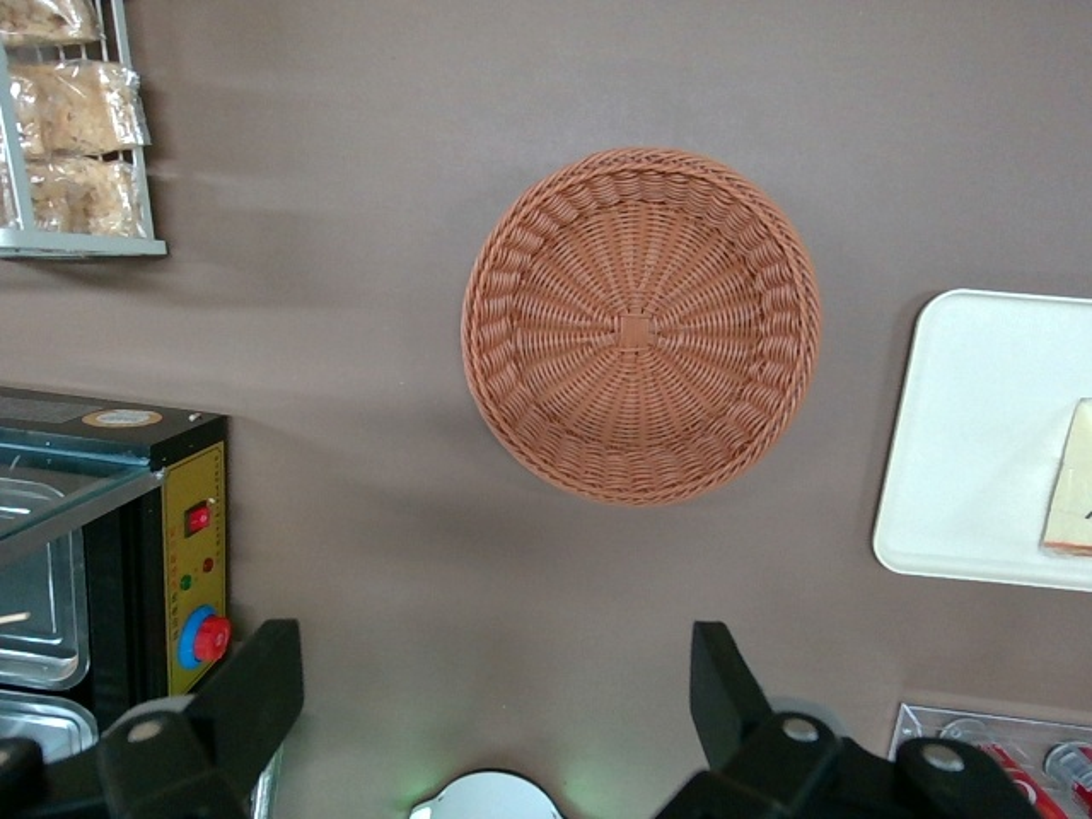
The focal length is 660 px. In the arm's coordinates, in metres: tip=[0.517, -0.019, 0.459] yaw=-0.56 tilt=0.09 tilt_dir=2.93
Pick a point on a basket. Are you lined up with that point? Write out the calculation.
Basket: at (514, 365)
Going straight down, the gripper lands at: (574, 380)
Error right in the image: about -0.053 m
Error up in the image: about 0.014 m
Image right, in the arm's axes = (cos(yaw), sin(yaw)) = (cos(-0.56), sin(-0.56)) = (0.847, -0.531)
Image up, in the arm's axes = (-sin(yaw), cos(yaw)) = (0.531, 0.847)
Move = error right * image right + error up * image up = -0.053 * (0.847, -0.531) + 0.014 * (0.531, 0.847) = (-0.037, 0.040) m
Target = tip + move = (0.517, -0.019) + (-0.037, 0.040) = (0.480, 0.021) m
Length of the move = sqrt((-0.037)^2 + 0.040^2) = 0.054 m
Lined up (within 0.02 m)? 0.054 >= 0.02, so no
